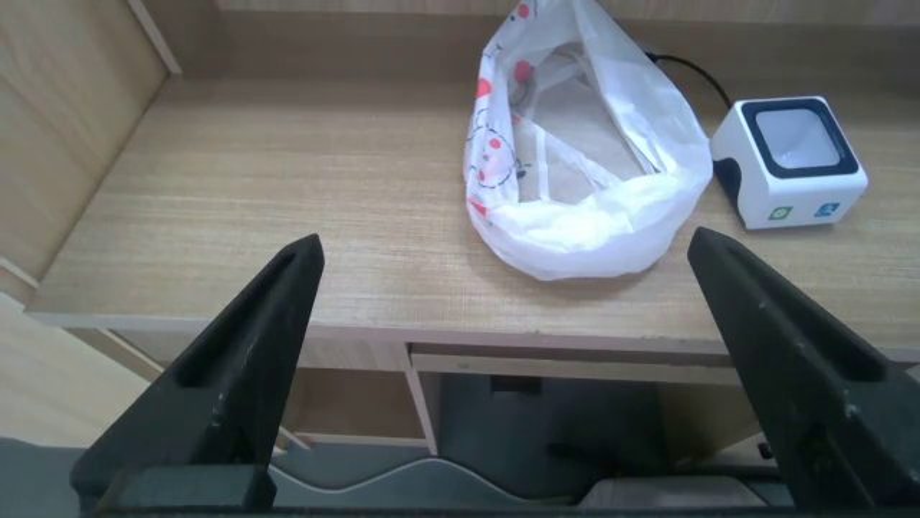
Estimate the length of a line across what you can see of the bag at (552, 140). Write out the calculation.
Actual size ≈ 23.0 cm
Endpoints: (467, 140), (707, 140)
Size in pixels = 707 − 467 = 240 px
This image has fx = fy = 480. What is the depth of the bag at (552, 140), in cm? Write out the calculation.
Distance = focal length × actual size ÷ size in pixels = 480 × 23.0 ÷ 240 = 46.0 cm
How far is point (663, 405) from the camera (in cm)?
102.5
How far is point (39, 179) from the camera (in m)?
0.41
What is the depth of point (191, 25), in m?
0.57
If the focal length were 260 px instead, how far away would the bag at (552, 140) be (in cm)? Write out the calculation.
Distance = focal length × actual size ÷ size in pixels = 260 × 23.0 ÷ 240 = 24.9 cm
